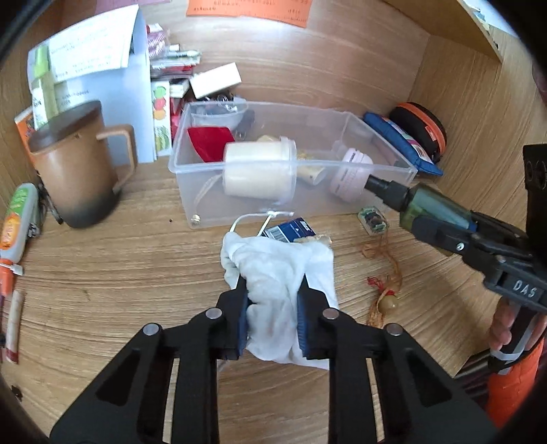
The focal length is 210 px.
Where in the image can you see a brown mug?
(75,178)

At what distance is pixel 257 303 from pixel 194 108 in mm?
256

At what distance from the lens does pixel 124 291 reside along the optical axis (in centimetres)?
13.5

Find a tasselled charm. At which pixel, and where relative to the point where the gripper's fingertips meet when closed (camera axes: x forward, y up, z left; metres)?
(386, 301), offset (0.024, -0.034, -0.099)

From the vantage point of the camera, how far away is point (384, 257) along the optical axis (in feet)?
0.682

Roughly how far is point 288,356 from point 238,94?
0.395 meters

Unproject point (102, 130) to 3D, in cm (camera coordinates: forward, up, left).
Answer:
(13.2, 8.3, 15.7)

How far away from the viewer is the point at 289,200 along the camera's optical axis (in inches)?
7.71

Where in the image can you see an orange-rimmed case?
[424, 126]

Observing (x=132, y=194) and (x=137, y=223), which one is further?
(x=132, y=194)

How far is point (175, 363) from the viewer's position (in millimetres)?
110

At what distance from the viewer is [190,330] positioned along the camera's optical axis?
67 millimetres

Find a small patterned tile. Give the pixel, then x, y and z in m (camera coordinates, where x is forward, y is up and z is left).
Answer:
[373,219], at (0.231, 0.003, -0.119)

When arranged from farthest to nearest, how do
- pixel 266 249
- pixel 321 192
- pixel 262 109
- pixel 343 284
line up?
pixel 262 109 → pixel 321 192 → pixel 343 284 → pixel 266 249

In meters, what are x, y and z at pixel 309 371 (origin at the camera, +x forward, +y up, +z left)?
(0.122, -0.109, -0.026)

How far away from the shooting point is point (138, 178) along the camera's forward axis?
0.227m

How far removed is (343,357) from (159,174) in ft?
0.889

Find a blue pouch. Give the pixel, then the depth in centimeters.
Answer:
(400, 140), 33.6 centimeters

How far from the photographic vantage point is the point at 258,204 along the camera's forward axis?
189 millimetres

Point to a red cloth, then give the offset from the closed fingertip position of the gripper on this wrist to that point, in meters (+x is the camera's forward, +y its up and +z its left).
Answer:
[209,140], offset (0.095, 0.129, 0.075)

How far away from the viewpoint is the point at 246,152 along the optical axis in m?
0.180

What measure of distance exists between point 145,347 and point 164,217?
162 mm

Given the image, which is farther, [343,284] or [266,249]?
[343,284]
